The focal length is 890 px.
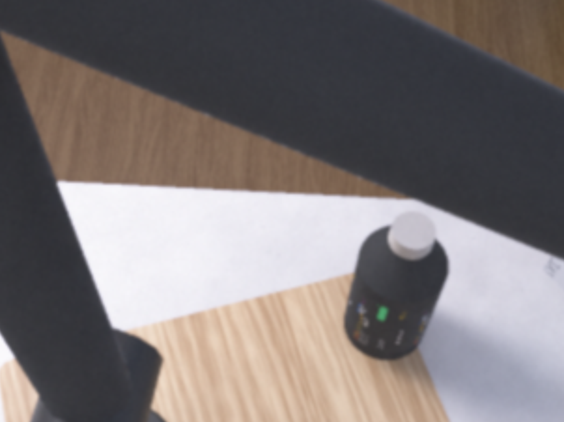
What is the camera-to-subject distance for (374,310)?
63.5 cm

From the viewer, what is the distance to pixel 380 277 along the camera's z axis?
2.011ft

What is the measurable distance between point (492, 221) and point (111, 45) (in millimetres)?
134

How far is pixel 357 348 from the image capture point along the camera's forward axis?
0.694 m

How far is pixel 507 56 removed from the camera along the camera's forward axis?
1838mm

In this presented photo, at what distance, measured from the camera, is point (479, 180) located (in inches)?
10.85

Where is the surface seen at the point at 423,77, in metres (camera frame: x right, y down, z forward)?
(0.040, -0.038, 0.261)

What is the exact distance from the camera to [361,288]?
0.632m

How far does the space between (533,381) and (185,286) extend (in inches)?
11.20

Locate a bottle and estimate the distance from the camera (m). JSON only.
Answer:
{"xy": [394, 288], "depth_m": 0.610}

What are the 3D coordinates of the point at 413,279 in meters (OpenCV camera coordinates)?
(0.089, 0.047, 0.607)

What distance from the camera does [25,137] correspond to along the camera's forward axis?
312 mm

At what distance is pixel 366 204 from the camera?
776 millimetres
